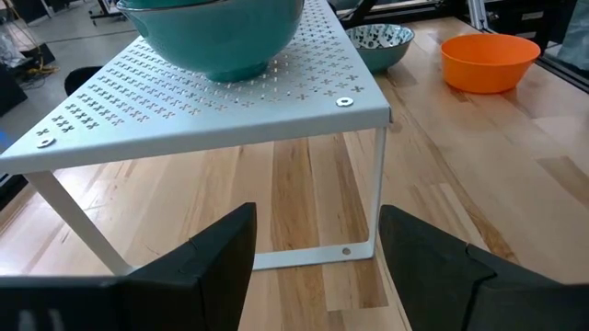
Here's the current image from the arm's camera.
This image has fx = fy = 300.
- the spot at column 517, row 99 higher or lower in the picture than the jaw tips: Higher.
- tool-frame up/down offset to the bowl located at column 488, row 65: Up 5.0 centimetres.
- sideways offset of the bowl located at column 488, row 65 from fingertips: Right 22.9 centimetres.
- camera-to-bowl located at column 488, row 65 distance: 37.0 centimetres.
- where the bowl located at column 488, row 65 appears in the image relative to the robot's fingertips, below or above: Above.
